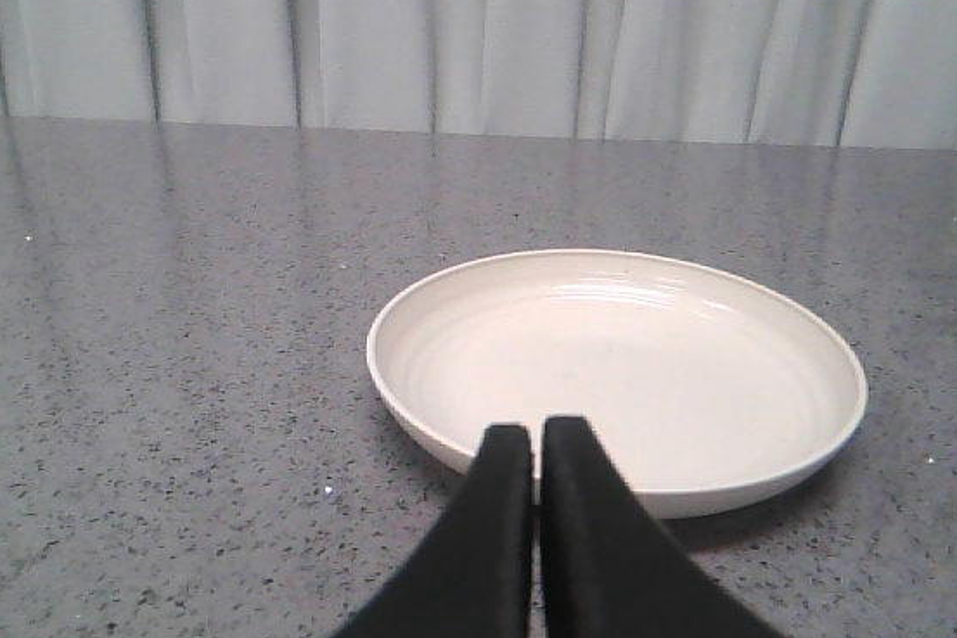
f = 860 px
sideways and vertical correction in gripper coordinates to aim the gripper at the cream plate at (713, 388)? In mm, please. 81 to the right / 113 down
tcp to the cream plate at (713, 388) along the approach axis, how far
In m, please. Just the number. 0.219
